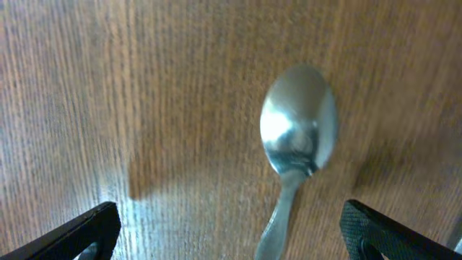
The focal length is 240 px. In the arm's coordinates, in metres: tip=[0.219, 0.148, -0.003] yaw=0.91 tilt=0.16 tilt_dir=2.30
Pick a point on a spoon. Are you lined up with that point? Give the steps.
Spoon: at (299, 114)
Spot straight below the gripper: (229, 198)
Error right in the picture ≈ 0.026 m
Error up in the picture ≈ 0.039 m
Picture right, in the arm's axes = (cos(yaw), sin(yaw)) = (cos(0.91), sin(0.91)) = (0.614, 0.790)
Picture up, in the arm's axes = (-sin(yaw), cos(yaw)) = (-0.790, 0.614)
Move = error right × picture right + error up × picture up = 0.026 × (0.614, 0.790) + 0.039 × (-0.790, 0.614) = (-0.015, 0.044) m
Goal = tip + move = (0.219, 0.148) + (-0.015, 0.044) = (0.204, 0.192) m
Length of the move = √((-0.015)² + 0.044²) = 0.046 m
Lined up (within 0.02 m)? 0.046 ≥ 0.02, so no
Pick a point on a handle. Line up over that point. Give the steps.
Handle: at (270, 248)
Spot straight below the gripper: (229, 198)
Error right in the picture ≈ 0.019 m
Error up in the picture ≈ -0.024 m
Picture right, in the arm's axes = (cos(yaw), sin(yaw)) = (cos(0.91), sin(0.91)) = (0.614, 0.790)
Picture up, in the arm's axes = (-sin(yaw), cos(yaw)) = (-0.790, 0.614)
Move = error right × picture right + error up × picture up = 0.019 × (0.614, 0.790) + (-0.024) × (-0.790, 0.614) = (0.031, 0.000) m
Goal = tip + move = (0.219, 0.148) + (0.031, 0.000) = (0.250, 0.148) m
Length of the move = √(0.031² + 0.000²) = 0.031 m
Lined up already (within 0.02 m)? 0.031 ≥ 0.02, so no
